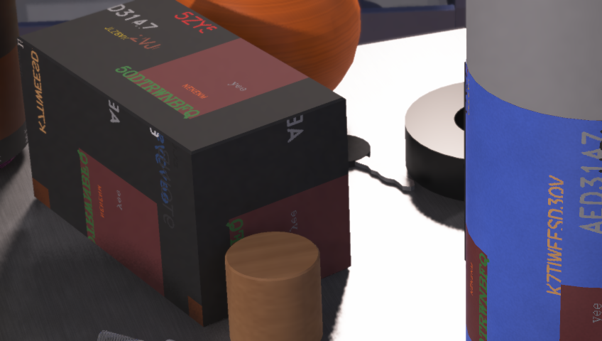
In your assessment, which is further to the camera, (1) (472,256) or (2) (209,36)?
(2) (209,36)

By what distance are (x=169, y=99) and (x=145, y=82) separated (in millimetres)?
17

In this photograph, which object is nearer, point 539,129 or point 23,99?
point 539,129

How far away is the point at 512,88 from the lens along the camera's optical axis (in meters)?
0.568

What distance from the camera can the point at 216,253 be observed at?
2.443 ft

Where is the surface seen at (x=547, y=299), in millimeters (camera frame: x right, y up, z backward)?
(69, -36, -591)

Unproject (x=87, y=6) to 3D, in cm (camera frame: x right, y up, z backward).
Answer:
(-23.7, 18.3, -234.8)

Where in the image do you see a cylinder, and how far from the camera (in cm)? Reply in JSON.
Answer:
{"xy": [274, 288], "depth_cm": 72.1}

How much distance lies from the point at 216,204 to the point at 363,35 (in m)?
1.348

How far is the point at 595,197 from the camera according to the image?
0.571m

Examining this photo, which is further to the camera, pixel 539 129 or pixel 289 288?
pixel 289 288

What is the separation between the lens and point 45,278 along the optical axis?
78.9cm

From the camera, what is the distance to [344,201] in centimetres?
77.2

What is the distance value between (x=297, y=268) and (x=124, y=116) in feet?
0.284

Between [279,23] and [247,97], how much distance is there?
0.101m

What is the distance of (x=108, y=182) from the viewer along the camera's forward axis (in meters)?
0.782

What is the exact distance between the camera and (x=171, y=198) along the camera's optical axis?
743mm

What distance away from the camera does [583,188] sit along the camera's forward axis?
1.871ft
